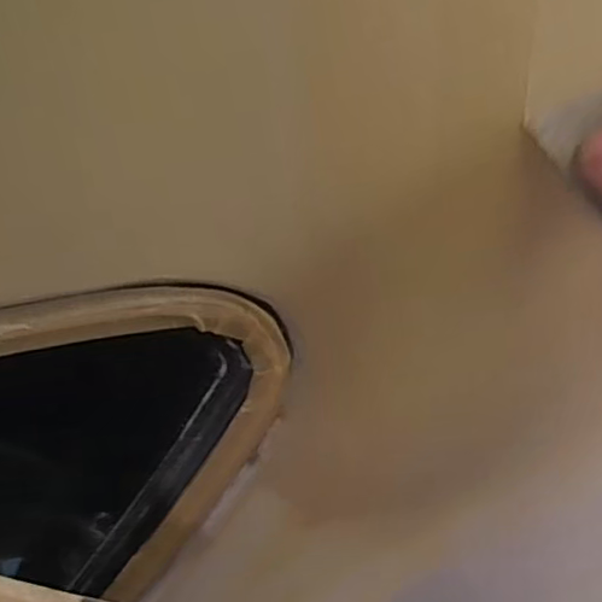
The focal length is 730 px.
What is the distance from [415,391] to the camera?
11.12 inches

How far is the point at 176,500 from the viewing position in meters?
0.269

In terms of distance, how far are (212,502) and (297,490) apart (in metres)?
0.036

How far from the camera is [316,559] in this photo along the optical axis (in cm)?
32.6

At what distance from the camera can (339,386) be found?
26.7 cm

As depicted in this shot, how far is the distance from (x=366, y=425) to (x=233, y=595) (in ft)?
0.366

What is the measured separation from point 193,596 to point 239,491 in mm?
72

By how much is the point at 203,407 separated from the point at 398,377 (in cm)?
7.5

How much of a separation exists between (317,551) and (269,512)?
4.9 centimetres

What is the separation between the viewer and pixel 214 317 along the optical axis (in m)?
0.229

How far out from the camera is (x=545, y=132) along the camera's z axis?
23.3 centimetres

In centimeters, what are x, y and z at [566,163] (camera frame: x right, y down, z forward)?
(7.9, -3.9, 23.3)

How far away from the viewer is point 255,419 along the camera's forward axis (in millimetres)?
258

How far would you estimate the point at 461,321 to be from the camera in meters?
0.271

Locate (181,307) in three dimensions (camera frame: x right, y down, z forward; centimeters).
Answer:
(-3.6, 0.3, 22.2)

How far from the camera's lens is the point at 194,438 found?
10.21 inches

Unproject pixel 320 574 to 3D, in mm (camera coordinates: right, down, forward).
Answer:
(9, 133, 336)

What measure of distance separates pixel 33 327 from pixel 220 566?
14.8 cm
